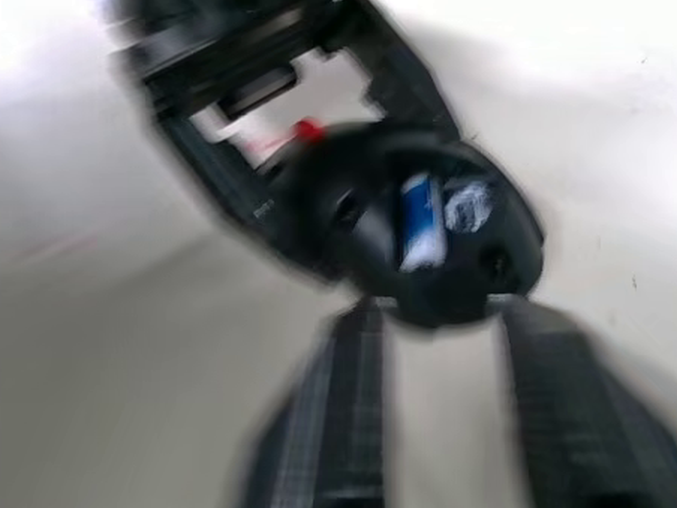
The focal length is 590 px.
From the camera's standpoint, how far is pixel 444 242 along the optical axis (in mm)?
167

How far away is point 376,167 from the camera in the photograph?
18.1cm

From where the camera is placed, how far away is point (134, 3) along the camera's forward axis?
0.613ft

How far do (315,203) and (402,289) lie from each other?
1.51 inches

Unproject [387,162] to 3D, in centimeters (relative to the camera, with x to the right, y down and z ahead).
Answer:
(1.5, -2.8, 18.2)

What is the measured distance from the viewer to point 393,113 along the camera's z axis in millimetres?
207

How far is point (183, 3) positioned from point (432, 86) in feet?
0.266

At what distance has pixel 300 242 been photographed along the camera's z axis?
0.178 metres

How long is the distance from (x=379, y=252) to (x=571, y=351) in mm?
97

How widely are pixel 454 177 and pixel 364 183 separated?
0.089 feet

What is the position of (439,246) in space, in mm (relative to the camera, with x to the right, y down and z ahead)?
(29, -2, 166)

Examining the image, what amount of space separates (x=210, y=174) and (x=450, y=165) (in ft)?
0.236

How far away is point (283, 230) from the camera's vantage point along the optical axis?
17.7 centimetres

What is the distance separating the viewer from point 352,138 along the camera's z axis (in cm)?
18.8

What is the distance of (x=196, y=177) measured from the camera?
0.599ft

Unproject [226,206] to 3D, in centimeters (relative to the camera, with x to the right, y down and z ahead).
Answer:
(-3.3, -1.4, 17.9)

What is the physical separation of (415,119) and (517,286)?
0.070 meters

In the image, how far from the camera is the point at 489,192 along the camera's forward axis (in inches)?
6.77
